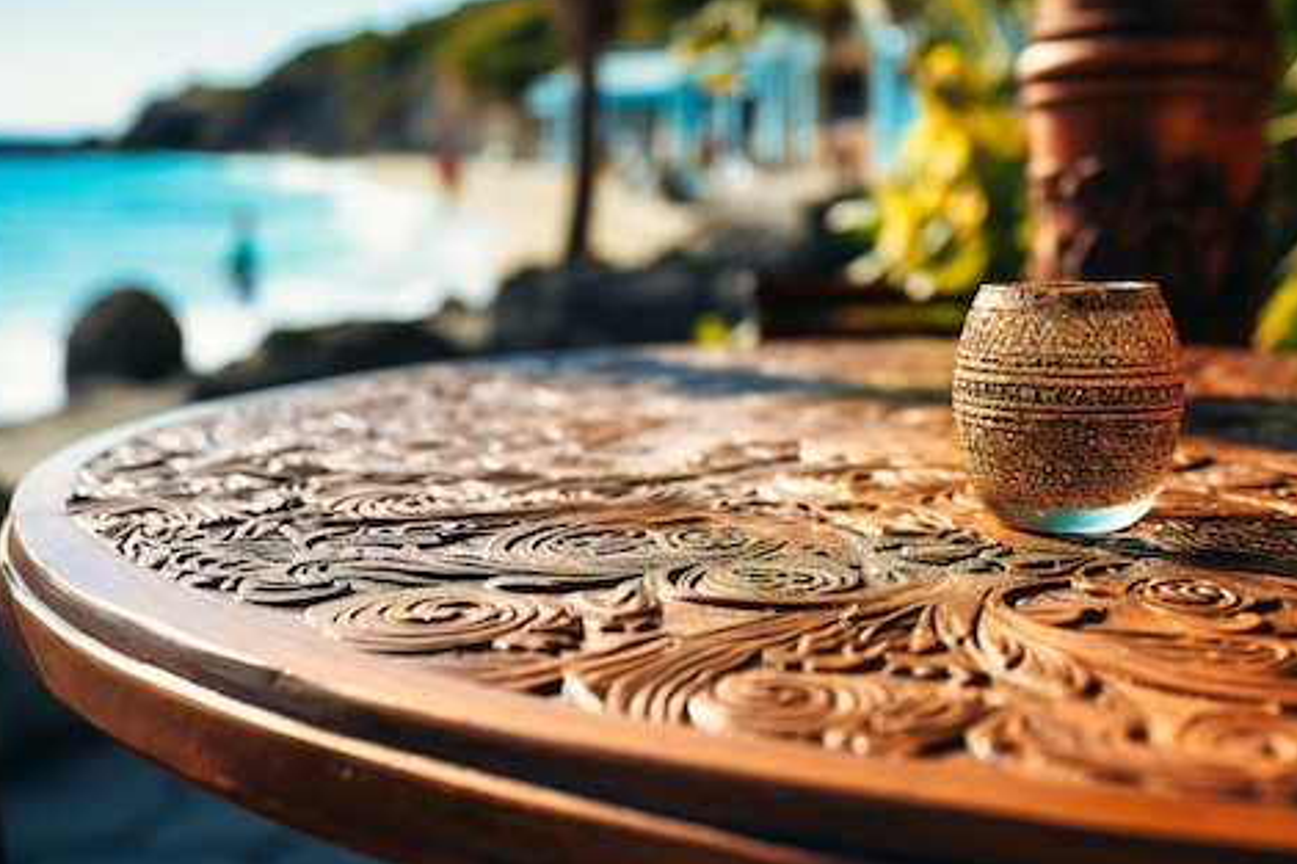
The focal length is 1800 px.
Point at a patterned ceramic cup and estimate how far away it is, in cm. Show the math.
Location: (1069, 401)
Endpoints: (1066, 531), (1072, 282)
Span in the image = √((1072 - 1066)² + (531 - 282)²) = 249 px
Physical span ≈ 9.8 cm
Depth = focal length · physical span / span in the image = 1800 · 9.8 / 249 = 70.8 cm
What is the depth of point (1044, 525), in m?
0.72
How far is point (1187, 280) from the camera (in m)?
0.89
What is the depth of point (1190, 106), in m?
0.88
